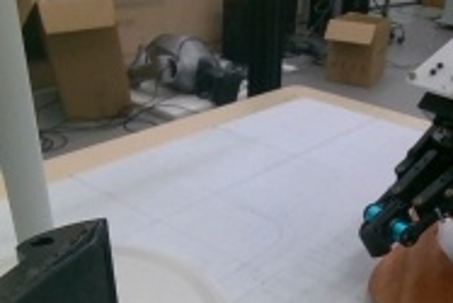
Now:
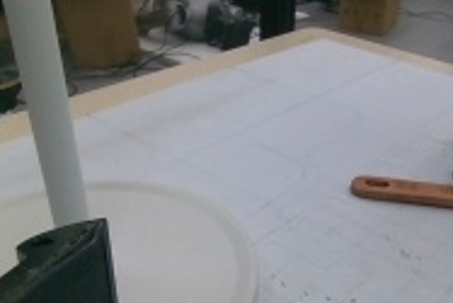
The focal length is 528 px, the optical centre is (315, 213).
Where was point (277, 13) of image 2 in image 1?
[264, 68]
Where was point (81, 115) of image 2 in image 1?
[64, 175]
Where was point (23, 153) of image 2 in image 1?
[4, 216]
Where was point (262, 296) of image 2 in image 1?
out of view
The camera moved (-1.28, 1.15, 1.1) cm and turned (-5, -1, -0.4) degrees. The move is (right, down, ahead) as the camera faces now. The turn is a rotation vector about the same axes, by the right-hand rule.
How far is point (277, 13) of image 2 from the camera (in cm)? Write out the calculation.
In image 1: (264, 68)
Lens distortion: small
Corrected for the turn = (264, 68) rotated by (5, 1, 0.4) degrees = (273, 17)
Disparity in x = 273 - 277 = -4 px, too small to triangulate
Depth by eye: about 167.8 cm
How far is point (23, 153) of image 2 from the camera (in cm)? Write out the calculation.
In image 1: (4, 216)
Lens distortion: small
Corrected for the turn = (4, 216) rotated by (5, 1, 0.4) degrees = (15, 168)
Disparity in y = 168 - 153 = 15 px
Pixels from centre = 168 - 213 = -45 px
Depth = (focal length * move down - pixels from centre * move ahead) / disparity = (528 * 1.15 - (-45) * 1.1) / 15 = (607.2 - (-49.5)) / 15 = 656.7 / 15 = 43.8 cm
